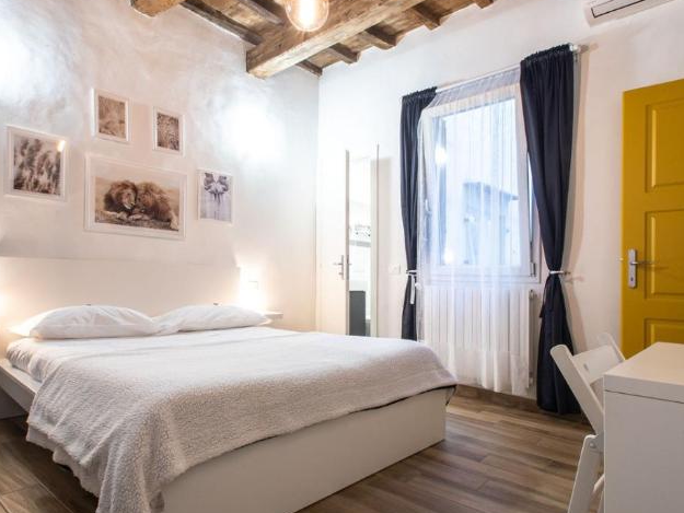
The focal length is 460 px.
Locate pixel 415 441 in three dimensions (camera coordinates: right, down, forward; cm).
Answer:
(36, 99, 259)

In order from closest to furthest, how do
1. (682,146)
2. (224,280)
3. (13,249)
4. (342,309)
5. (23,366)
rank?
(23,366)
(13,249)
(682,146)
(224,280)
(342,309)

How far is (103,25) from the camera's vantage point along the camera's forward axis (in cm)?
317

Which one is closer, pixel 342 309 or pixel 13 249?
pixel 13 249

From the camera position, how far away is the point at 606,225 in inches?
138

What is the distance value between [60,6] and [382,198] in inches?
121

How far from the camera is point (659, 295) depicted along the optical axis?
321 cm

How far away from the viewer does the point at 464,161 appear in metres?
4.02

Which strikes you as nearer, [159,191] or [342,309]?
[159,191]

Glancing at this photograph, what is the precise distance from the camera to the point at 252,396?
5.62 feet

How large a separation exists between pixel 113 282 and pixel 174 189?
0.94m

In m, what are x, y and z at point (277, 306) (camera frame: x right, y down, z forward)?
(-0.68, 0.50, 4.60)

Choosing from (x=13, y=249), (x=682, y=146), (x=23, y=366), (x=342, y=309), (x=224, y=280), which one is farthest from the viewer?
(x=342, y=309)

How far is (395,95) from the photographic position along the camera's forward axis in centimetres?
452

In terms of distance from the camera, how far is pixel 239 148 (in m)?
4.21

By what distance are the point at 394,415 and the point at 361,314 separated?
3.33 m

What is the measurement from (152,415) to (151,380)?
0.23 m

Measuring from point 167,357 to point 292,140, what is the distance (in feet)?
10.6

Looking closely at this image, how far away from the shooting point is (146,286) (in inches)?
131

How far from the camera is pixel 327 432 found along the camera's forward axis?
2.02 metres

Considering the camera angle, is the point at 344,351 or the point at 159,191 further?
the point at 159,191

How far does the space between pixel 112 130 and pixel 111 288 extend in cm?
119

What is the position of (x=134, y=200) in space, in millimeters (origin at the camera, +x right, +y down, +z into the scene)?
(-1617, -433, 3331)
